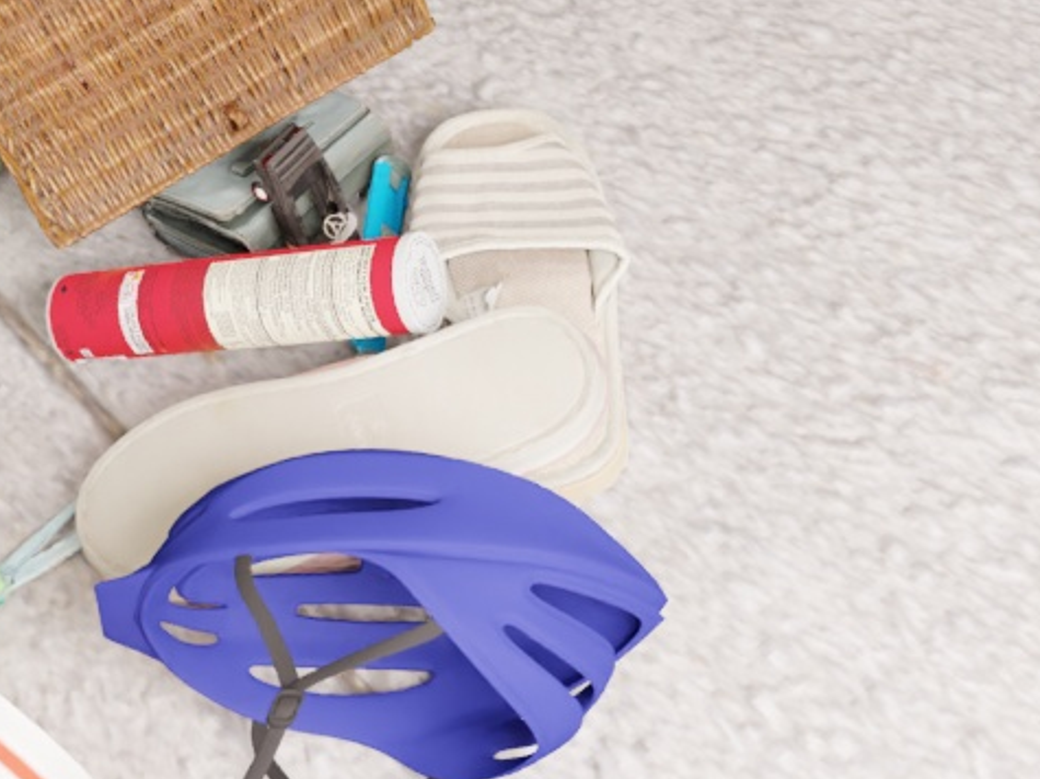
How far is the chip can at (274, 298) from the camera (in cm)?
105.1
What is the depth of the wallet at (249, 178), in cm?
115.4
